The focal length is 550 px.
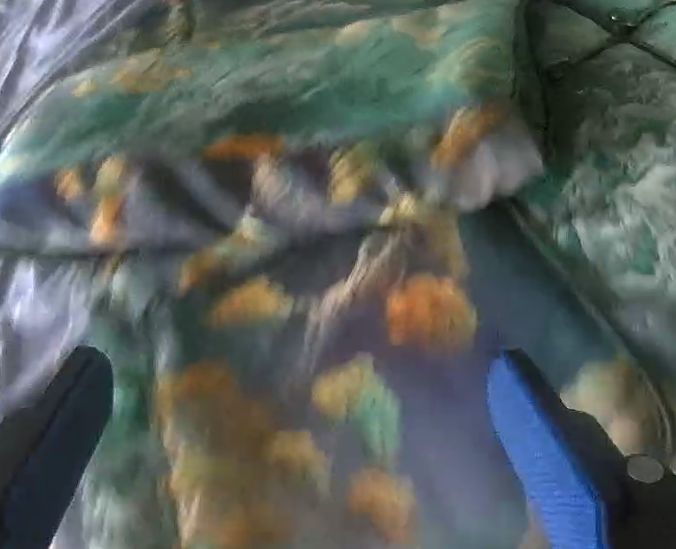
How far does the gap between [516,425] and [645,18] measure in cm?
18.4

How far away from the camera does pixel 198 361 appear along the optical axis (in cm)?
17.3

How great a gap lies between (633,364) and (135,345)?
162 mm

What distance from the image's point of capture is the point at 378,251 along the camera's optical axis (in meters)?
0.17

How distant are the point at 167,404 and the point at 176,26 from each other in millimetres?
277

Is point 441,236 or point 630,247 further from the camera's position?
point 441,236

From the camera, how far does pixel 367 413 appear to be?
145 mm

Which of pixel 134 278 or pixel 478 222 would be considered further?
pixel 134 278

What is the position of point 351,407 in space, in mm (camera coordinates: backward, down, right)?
(-148, 37, 4)

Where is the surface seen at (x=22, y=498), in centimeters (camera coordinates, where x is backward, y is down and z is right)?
(-6.7, 3.5, -4.6)

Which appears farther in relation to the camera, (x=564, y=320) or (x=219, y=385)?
(x=219, y=385)

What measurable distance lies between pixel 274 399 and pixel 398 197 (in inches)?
2.87

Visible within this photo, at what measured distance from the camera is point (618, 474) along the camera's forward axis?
0.07m

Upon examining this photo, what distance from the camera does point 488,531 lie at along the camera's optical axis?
4.52 inches

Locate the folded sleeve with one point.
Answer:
(266, 100)

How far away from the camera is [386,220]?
0.18 m

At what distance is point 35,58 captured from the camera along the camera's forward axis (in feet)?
1.79

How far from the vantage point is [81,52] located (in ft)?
1.34
